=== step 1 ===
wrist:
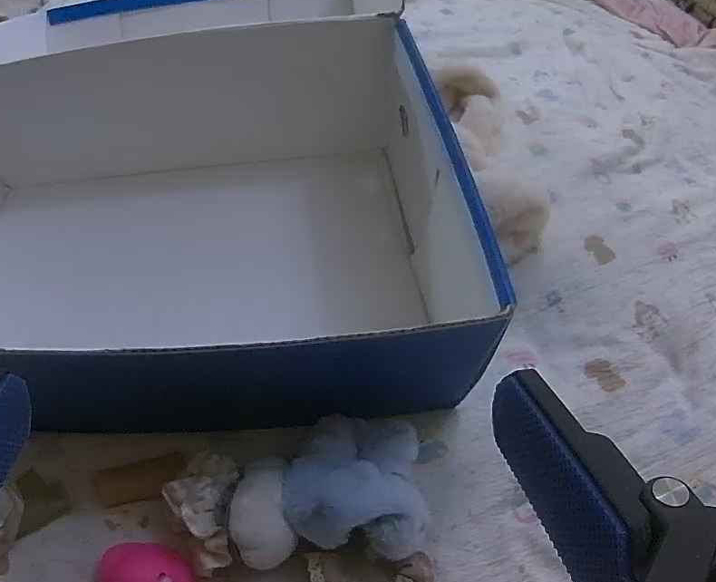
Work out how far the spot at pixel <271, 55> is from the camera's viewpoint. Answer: 34.9 cm
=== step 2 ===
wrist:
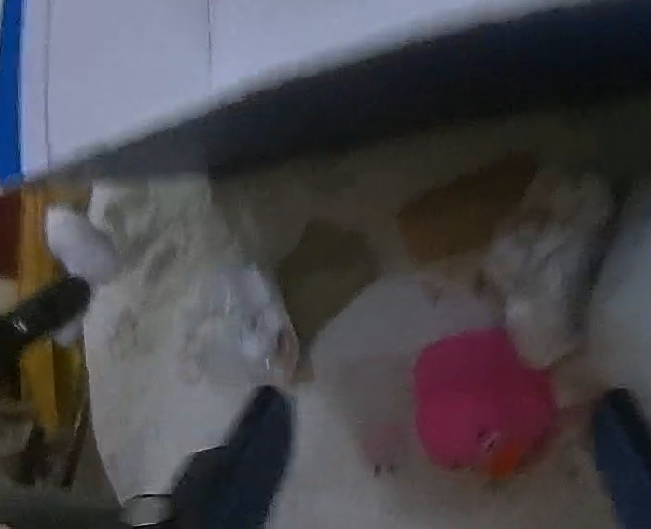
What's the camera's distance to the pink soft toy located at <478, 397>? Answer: 15.1 cm
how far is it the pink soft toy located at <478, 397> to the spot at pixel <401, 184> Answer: 8.6 cm
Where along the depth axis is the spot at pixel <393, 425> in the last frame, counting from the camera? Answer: 20.1 cm
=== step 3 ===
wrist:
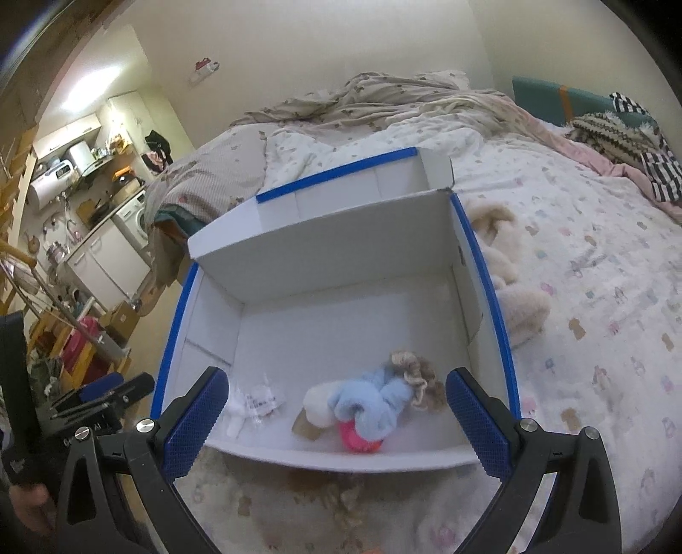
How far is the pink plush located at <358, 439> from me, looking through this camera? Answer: 21.3 cm
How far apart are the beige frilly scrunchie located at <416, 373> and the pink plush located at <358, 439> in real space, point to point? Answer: 8.2 cm
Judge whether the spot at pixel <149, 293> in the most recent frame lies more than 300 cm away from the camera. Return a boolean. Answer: False
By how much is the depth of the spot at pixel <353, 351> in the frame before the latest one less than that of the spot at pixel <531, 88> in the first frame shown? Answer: 37.7 cm
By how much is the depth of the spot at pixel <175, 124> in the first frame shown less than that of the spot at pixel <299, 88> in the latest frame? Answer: 81.3 cm
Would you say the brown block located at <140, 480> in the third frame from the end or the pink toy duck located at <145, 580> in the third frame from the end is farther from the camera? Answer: The brown block
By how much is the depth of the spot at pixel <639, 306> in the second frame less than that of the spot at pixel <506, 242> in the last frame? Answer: 20.8 cm
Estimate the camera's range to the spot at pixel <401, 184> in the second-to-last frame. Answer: 20.4 cm
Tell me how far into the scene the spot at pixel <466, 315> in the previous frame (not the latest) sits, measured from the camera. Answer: 18.5 cm
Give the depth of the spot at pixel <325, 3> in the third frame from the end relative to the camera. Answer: 53.2 cm
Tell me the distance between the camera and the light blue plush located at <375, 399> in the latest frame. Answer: 20.1 cm
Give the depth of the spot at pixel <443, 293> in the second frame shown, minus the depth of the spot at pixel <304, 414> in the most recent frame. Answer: -8.5 cm
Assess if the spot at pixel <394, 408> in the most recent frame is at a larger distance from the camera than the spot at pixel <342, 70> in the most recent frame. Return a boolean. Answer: False
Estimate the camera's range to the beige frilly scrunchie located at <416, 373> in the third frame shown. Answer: 23.1 cm
